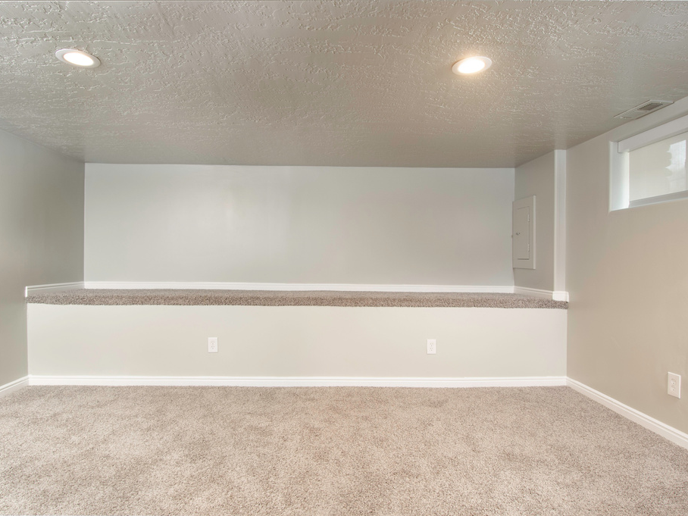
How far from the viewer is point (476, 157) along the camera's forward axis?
3.19 m

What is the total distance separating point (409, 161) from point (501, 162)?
85 cm

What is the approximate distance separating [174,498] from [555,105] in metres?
2.67

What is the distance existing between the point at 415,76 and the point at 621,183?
1671 mm

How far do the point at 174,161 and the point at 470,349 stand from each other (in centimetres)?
302

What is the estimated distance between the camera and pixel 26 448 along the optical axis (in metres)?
1.89

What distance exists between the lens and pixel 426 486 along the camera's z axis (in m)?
1.58

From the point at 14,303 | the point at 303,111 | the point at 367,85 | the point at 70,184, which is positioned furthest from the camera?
the point at 70,184

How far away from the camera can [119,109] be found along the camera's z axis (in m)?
2.18

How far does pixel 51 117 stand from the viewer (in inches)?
91.4

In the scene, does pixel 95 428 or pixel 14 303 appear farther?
pixel 14 303

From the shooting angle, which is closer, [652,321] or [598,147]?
[652,321]

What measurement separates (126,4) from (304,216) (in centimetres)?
234

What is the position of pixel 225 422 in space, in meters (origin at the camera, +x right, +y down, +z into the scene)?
(-0.70, 0.98, 2.20)

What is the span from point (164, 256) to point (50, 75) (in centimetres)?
197

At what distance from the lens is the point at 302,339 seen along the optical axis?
2.86 metres

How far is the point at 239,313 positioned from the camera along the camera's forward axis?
285cm

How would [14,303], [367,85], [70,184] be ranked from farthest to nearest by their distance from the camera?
1. [70,184]
2. [14,303]
3. [367,85]

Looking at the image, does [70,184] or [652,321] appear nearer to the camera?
[652,321]

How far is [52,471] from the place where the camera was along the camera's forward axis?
1686mm

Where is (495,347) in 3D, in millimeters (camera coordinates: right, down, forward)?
(1178, 693, 2869)

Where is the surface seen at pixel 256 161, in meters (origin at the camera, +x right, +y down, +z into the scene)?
(-0.80, -0.88, 3.37)

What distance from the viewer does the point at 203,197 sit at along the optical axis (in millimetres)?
3529
